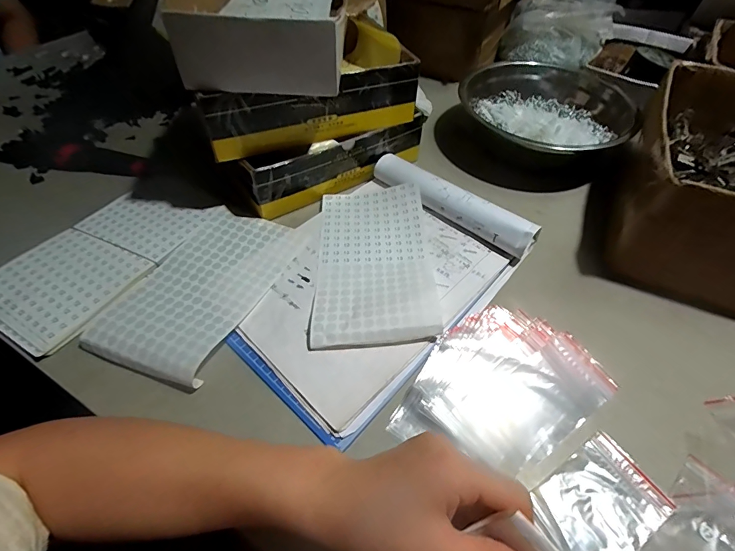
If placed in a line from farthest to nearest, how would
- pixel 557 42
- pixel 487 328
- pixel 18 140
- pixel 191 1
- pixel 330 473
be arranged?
pixel 557 42 → pixel 18 140 → pixel 191 1 → pixel 487 328 → pixel 330 473

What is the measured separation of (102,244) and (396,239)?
324mm

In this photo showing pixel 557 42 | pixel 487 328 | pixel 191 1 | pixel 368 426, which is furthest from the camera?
pixel 557 42

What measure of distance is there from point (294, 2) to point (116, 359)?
1.373ft

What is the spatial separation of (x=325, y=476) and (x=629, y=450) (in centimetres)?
25.3

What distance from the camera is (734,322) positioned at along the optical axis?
1.329ft

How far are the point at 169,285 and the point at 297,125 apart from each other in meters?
0.217

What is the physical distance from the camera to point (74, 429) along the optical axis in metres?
0.280

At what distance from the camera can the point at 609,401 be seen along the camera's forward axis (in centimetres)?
34.4

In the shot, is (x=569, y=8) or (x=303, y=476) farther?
(x=569, y=8)

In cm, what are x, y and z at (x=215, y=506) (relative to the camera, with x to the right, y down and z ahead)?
(-9.6, 14.6, 24.9)

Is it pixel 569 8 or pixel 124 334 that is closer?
pixel 124 334

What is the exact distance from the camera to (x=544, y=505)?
0.295 m

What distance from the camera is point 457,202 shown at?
1.493 ft

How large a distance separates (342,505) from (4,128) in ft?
2.299

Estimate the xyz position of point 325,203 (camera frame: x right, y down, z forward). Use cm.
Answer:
(-5.3, -9.1, 48.8)

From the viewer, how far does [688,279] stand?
40.7 cm

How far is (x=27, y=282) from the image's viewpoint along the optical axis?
0.396 meters

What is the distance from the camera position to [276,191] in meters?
0.451

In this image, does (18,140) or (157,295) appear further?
(18,140)

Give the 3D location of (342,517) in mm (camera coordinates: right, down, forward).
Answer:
(-14, 143, 231)

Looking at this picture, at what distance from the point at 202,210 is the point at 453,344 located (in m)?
0.332

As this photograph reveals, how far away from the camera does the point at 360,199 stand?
49.0 centimetres
